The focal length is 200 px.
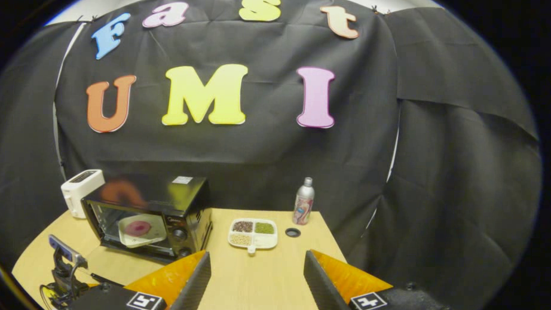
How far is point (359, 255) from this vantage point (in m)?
0.909

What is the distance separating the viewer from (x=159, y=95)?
662 millimetres

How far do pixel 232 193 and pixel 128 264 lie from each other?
544 mm

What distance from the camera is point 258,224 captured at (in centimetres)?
61.3

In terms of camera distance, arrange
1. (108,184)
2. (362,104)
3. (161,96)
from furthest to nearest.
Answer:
(362,104)
(161,96)
(108,184)

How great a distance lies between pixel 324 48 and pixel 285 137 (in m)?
0.523

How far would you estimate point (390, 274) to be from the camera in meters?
0.621

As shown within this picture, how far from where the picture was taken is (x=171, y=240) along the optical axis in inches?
13.78

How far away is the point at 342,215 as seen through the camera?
883 mm

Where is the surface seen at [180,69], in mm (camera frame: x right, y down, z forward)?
(-382, -432, 665)

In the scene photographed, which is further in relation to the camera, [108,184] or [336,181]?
[336,181]

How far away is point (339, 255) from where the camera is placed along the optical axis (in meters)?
0.479

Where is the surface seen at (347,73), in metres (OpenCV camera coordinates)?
(0.330, -0.427, 0.744)

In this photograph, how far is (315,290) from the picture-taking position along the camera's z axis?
0.096 m

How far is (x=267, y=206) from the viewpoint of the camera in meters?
0.831

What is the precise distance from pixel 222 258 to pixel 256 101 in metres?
0.648

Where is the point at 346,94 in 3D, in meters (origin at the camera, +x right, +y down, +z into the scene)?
(0.315, -0.312, 0.765)

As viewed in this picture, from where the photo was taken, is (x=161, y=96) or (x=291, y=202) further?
(x=291, y=202)

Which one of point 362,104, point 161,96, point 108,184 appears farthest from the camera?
point 362,104

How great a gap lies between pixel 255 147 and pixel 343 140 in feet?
1.257

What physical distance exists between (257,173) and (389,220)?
0.699 metres

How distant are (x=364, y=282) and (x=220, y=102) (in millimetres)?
771

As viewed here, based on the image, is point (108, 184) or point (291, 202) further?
point (291, 202)
